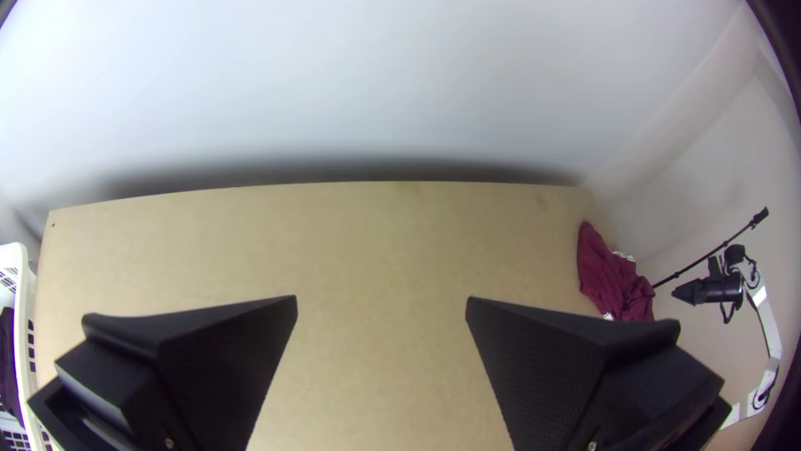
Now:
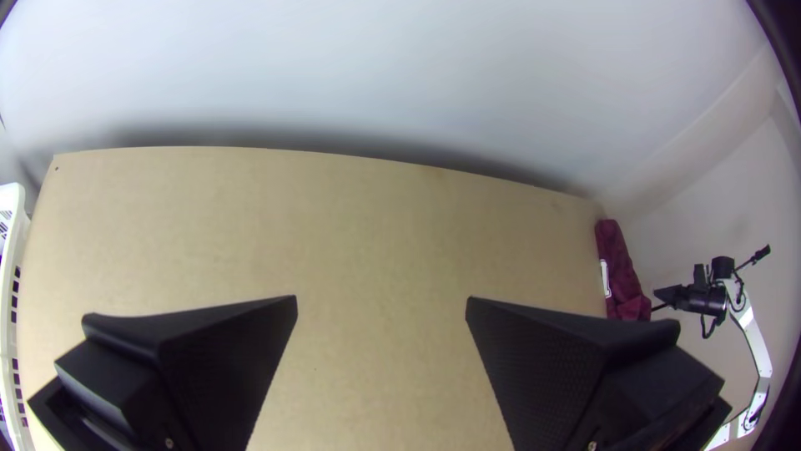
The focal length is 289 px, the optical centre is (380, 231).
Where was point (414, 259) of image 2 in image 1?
[399, 272]
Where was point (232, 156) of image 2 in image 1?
[221, 195]
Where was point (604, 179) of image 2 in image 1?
[591, 164]
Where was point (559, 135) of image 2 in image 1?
[538, 129]
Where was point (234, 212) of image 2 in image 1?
[229, 248]
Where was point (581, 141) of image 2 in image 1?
[562, 131]
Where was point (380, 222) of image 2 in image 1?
[365, 241]
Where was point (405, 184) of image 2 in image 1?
[386, 201]
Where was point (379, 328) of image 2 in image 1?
[371, 340]
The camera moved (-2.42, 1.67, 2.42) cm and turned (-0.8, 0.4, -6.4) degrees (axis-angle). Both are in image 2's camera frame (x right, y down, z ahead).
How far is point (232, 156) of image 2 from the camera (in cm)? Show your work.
Same point in image 1: (221, 195)
Lens distortion: too large to triangulate
Depth: about 31.3 cm
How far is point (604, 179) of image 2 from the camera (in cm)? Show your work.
Same point in image 1: (591, 164)
Lens distortion: too large to triangulate
Depth: about 77.8 cm
